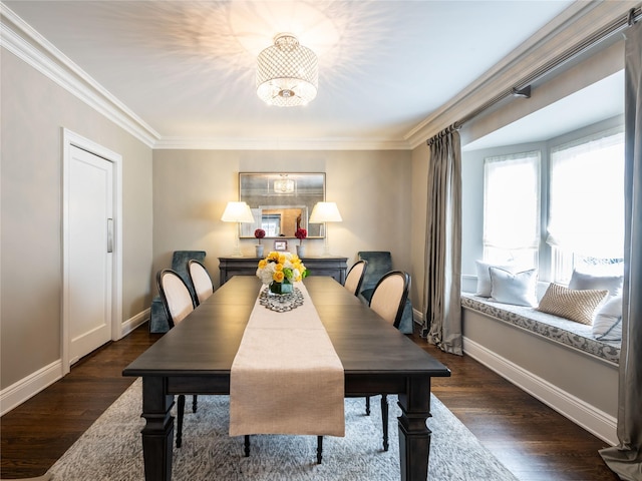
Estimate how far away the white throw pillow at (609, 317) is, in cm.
187.3
